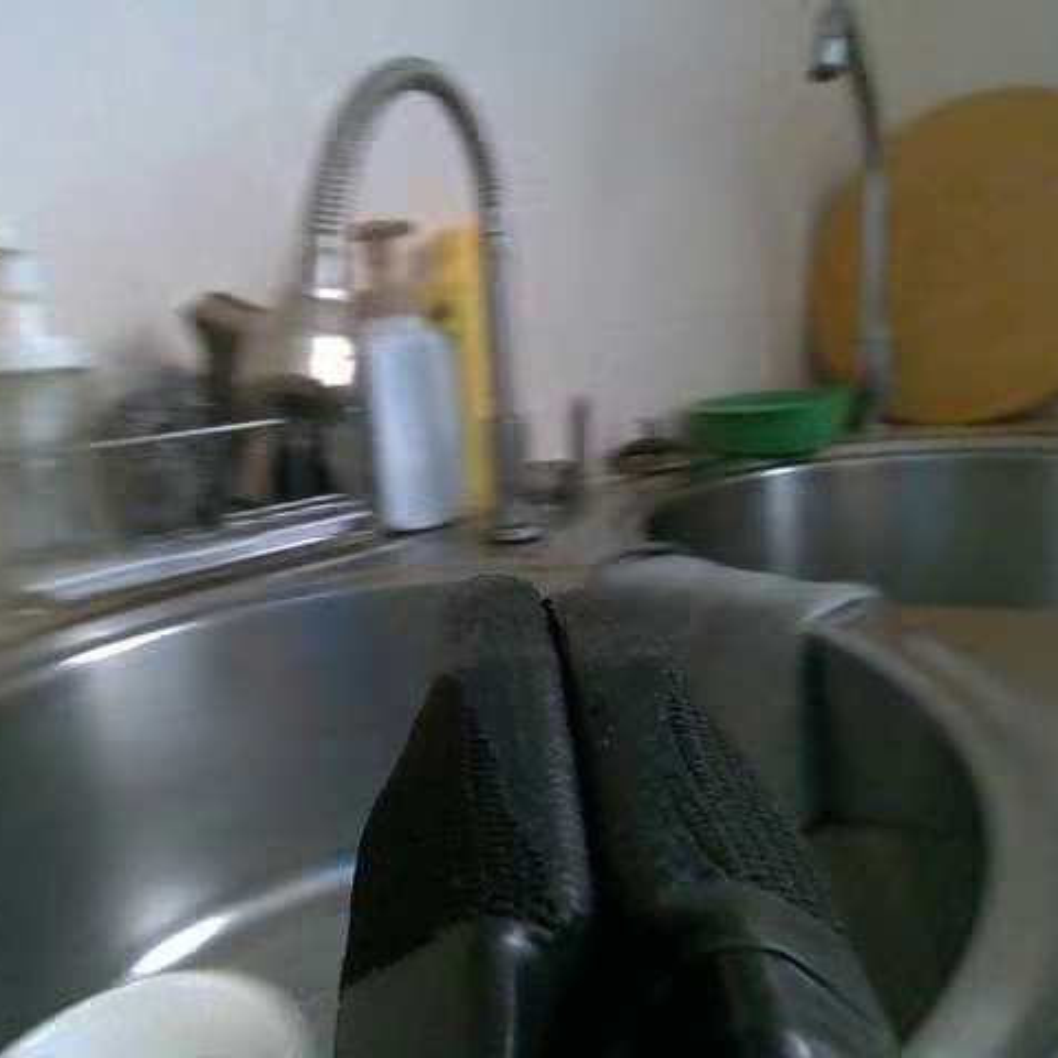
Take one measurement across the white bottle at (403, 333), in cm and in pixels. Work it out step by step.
Actual size ~ 18.5 cm
Edge pixels: (389, 223), (430, 527)
Size in pixels = sqrt((430 - 389)**2 + (527 - 223)**2) = 307 px
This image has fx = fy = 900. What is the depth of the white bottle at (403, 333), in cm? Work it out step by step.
Distance from the camera = focal length * actual size / size in pixels = 900 * 18.5 / 307 = 54.2 cm
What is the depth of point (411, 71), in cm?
39.7
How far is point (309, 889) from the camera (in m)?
0.449
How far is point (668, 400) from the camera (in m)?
0.792
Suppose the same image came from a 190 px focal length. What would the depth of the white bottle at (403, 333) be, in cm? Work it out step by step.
Distance from the camera = focal length * actual size / size in pixels = 190 * 18.5 / 307 = 11.4 cm
